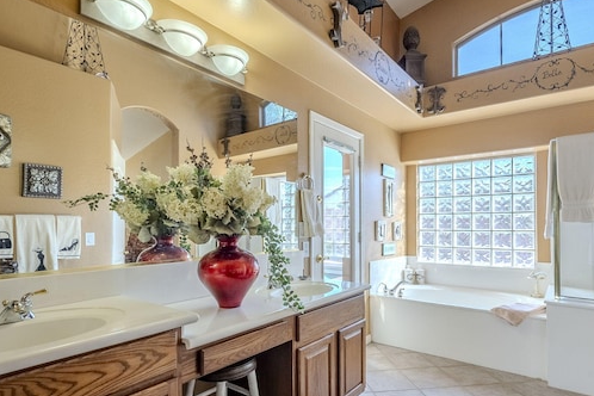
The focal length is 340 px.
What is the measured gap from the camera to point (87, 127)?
1.46 m

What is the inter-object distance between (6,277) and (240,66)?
1604 mm

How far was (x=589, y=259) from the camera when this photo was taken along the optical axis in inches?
106

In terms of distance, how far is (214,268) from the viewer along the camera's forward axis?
1530 mm

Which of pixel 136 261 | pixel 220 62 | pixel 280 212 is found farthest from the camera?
pixel 280 212

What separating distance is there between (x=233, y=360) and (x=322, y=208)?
5.55ft

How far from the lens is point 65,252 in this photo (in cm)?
135

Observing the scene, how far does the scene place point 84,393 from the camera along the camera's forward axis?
0.87 metres

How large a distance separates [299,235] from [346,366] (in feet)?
3.13

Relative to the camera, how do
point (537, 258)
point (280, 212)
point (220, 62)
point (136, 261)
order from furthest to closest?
point (537, 258), point (280, 212), point (220, 62), point (136, 261)

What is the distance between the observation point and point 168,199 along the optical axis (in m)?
1.50

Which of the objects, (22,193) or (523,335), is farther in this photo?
(523,335)

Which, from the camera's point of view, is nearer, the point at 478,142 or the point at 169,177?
the point at 169,177

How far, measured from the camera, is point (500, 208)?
12.7ft

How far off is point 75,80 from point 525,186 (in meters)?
4.18

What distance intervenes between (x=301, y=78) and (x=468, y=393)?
2763 mm

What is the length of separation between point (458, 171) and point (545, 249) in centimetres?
127

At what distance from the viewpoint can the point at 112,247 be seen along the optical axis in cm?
151

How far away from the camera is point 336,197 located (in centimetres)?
312

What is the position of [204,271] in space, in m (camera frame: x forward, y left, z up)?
(1.55, 0.43, -0.34)

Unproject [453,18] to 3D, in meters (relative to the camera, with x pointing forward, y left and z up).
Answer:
(3.98, -1.80, 2.04)

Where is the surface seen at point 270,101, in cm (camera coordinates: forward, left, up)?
(240, 19, 66)

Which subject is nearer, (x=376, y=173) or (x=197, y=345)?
(x=197, y=345)
